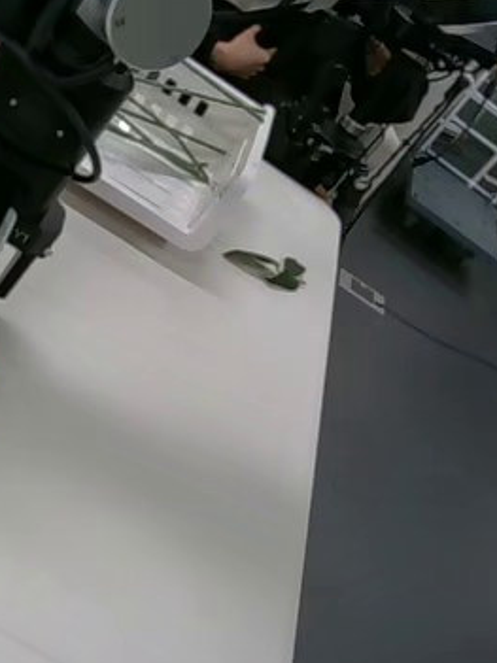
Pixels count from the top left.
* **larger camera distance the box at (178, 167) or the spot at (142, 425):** box at (178, 167)
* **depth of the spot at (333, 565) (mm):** 1759
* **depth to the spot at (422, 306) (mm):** 3122
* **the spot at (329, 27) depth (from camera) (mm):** 1084
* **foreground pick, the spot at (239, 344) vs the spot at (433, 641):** spot at (239, 344)
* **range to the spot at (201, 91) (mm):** 951
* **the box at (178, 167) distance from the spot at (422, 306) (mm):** 2329
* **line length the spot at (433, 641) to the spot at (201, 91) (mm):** 1417
